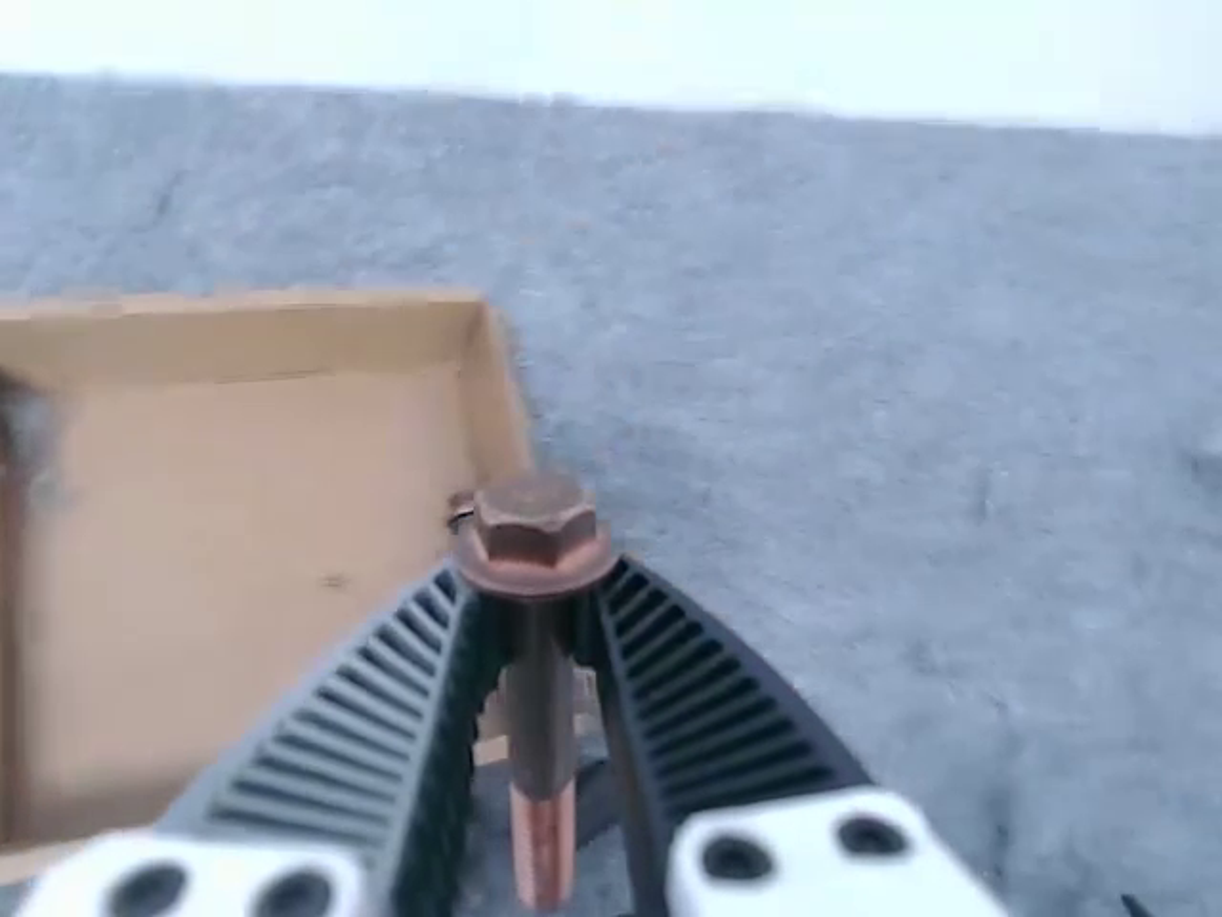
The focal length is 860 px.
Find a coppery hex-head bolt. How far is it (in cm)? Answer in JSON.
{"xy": [531, 543], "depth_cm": 10.6}
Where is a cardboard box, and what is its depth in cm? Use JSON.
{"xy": [235, 469], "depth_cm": 26.7}
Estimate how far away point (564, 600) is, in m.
0.110
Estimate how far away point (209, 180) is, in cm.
31.3
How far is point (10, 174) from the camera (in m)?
0.293
